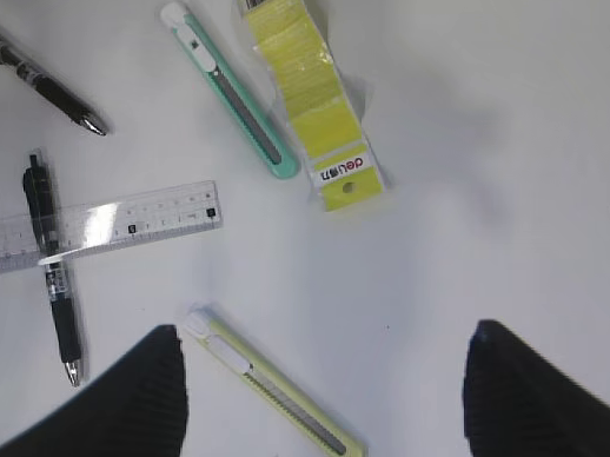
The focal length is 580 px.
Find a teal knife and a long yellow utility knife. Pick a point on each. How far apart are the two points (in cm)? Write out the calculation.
Teal knife: pixel (270, 146), depth ≈ 33.9 cm
Long yellow utility knife: pixel (201, 328), depth ≈ 33.7 cm
Gap across the image ≈ 11.3 cm
Depth gap = 33.9 − 33.7 = 0.2 cm
Total distance = √(gap across the image² + depth gap²) = √(11.3² + 0.2²) = 11.3 cm
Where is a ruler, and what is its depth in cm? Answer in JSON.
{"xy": [184, 210], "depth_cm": 35.4}
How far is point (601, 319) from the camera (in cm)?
30.7
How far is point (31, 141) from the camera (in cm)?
37.6
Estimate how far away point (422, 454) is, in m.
0.32
